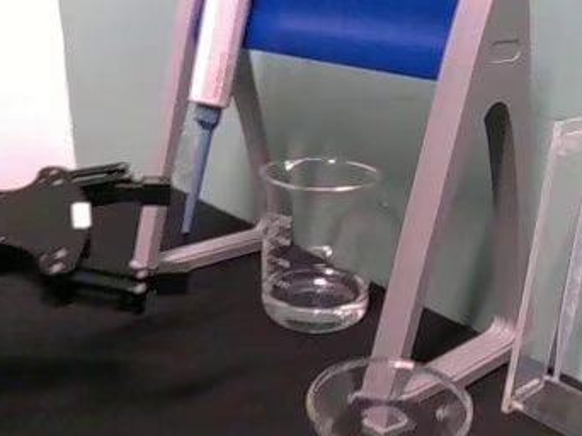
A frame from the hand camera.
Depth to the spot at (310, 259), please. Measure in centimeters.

~49.8 cm

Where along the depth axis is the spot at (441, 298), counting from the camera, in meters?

~0.549 m

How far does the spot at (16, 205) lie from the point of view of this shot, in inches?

~14.4 in

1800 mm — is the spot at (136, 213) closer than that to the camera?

Yes

